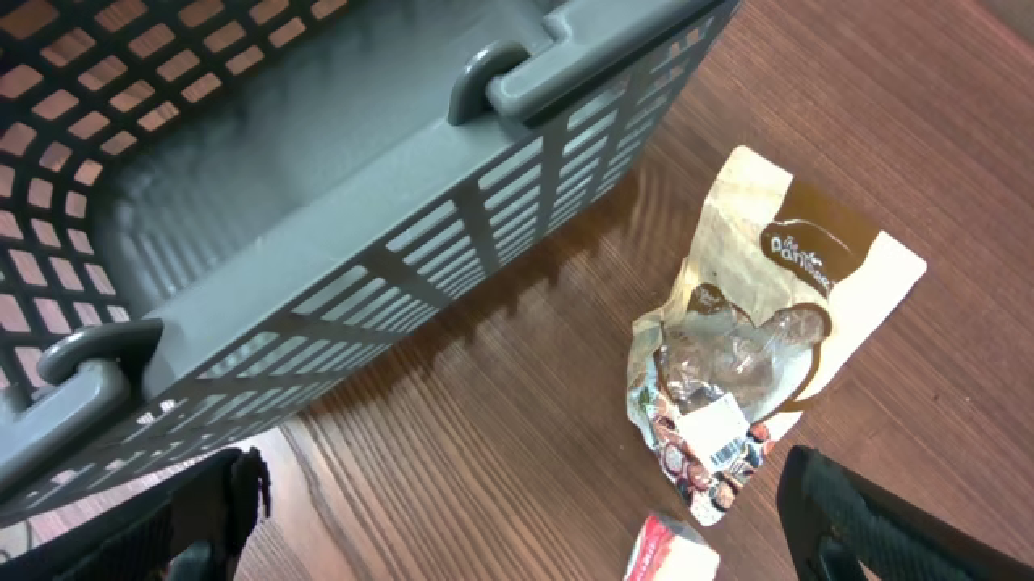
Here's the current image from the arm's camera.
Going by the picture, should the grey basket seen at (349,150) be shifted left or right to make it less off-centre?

right

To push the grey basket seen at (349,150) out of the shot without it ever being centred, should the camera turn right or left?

right

